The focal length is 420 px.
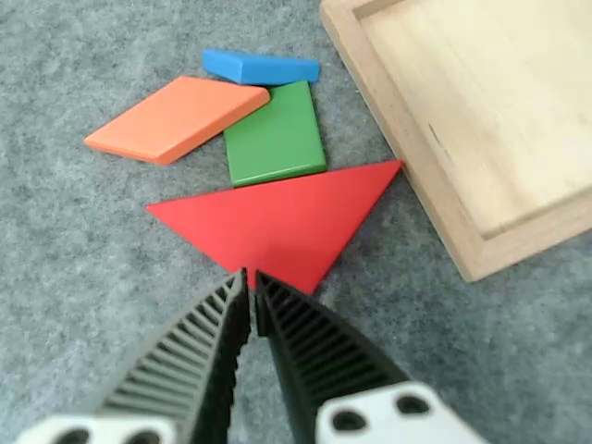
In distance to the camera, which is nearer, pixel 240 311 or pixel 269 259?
pixel 240 311

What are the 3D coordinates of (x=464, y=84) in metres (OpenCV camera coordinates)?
(0.067, -0.054, 0.165)

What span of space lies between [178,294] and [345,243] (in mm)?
66

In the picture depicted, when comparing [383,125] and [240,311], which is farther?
[383,125]

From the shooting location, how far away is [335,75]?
0.173 m

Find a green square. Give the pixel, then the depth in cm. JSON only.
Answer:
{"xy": [275, 134], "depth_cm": 16.2}

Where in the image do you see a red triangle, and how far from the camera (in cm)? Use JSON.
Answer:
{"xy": [278, 217], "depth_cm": 15.0}

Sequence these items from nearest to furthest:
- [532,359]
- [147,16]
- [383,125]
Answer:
[532,359], [383,125], [147,16]

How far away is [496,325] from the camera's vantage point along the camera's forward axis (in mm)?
144

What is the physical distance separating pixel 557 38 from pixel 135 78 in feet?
0.570

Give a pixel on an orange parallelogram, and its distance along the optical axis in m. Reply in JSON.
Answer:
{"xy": [175, 117], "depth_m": 0.163}

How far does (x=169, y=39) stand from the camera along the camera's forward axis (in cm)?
18.5

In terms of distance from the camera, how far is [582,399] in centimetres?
13.6

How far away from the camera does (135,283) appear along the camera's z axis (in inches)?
6.30

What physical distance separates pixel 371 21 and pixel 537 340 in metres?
0.137

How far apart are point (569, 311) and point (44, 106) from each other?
0.221 metres

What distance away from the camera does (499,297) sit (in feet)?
0.480

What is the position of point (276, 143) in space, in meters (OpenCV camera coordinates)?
(-0.007, -0.030, 0.160)

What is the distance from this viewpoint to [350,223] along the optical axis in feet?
0.485

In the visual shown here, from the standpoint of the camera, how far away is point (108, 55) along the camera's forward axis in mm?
185
